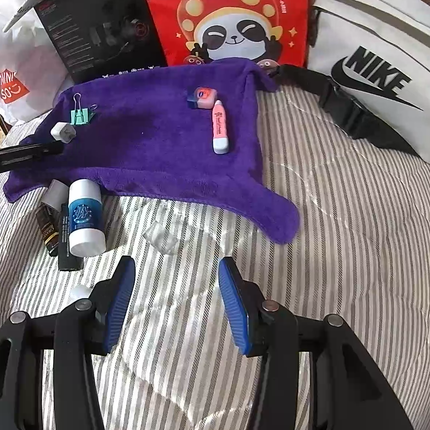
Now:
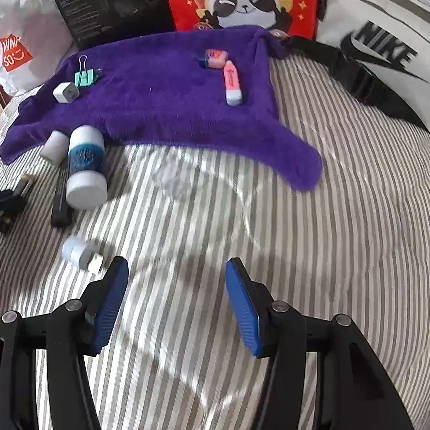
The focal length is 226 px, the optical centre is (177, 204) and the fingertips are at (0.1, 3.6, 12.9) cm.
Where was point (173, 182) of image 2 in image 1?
[163, 235]
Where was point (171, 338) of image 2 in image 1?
[163, 369]
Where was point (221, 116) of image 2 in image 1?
[204, 178]
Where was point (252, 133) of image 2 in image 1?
[233, 195]
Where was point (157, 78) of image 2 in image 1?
[149, 121]
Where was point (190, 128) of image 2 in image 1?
[177, 188]
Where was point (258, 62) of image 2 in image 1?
[244, 108]
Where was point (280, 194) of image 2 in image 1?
[259, 247]
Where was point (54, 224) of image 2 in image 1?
[61, 269]
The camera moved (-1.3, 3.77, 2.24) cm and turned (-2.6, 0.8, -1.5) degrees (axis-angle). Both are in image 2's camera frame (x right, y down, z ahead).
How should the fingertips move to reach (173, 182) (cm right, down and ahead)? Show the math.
Same point in image 1: (163, 235)
Lens distortion: small
Corrected for the turn = (163, 235) rotated by (2.6, -0.8, 1.5) degrees = (159, 224)
Parallax in y = 224 − 182 = 42 px
Pixels from centre = 224 − 204 = 20 px
Depth = (focal length × move down − pixels from centre × move ahead) / parallax = (226 × 3.77 − 20 × 2.24) / 42 = (852.02 − 44.8) / 42 = 807.22 / 42 = 19.2 cm
Right of the camera = (x − centre x) × depth / focal length = (173 − 177) × 19.2 / 226 = -0.3 cm
Down from the camera = (y − centre y) × depth / focal length = (182 − 204) × 19.2 / 226 = -1.9 cm
From the fingertips = (right, down, depth) − fingertips = (-0.3, -1.9, 19.2) − (0.1, 3.6, 12.9) = (-0.4, -5.5, 6.3) cm
Between the fingers? no
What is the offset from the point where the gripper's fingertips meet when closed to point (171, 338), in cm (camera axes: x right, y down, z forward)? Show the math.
Same point in image 1: (163, 369)
Lens distortion: too large to triangulate
Depth by eye ≈ 12.8 cm
Right of the camera ≈ -0.4 cm
Down from the camera ≈ 8.7 cm
From the fingertips = (right, down, depth) − fingertips = (-0.4, 8.7, 12.8) − (0.1, 3.6, 12.9) = (-0.5, 5.1, -0.1) cm
Between the fingers? no
